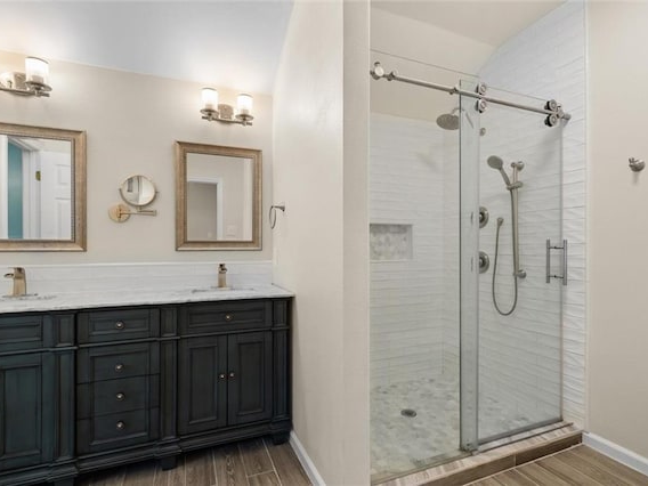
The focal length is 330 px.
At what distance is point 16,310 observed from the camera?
151 centimetres

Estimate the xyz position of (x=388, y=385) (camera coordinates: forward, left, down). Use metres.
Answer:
(2.51, -0.49, 1.09)

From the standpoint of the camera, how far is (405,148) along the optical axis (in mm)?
2673

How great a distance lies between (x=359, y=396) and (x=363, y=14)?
161 cm

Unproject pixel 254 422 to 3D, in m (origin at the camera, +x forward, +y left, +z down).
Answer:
(1.94, 0.41, 1.07)

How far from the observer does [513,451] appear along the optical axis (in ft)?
5.67

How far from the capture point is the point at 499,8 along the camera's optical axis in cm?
217

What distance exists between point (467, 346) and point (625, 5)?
1.99 meters

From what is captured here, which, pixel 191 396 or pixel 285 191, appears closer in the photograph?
pixel 191 396

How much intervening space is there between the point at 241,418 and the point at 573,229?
7.51 feet

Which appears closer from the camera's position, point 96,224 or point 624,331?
point 624,331

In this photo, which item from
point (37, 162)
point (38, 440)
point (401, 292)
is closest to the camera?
point (38, 440)

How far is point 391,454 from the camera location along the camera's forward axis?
1728 millimetres

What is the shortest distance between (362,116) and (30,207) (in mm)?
2098

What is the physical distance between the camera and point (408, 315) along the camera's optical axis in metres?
2.69

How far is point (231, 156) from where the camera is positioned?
8.08 ft

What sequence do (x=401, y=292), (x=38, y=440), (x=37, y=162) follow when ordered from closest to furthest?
(x=38, y=440)
(x=37, y=162)
(x=401, y=292)

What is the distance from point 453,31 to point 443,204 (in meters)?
1.25

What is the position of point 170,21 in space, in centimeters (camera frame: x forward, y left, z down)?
(203, 96, -139)

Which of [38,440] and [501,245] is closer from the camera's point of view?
[38,440]

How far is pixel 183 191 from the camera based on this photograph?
2.32 metres

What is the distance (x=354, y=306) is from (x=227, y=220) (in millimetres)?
1436

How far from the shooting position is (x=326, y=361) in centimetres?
153
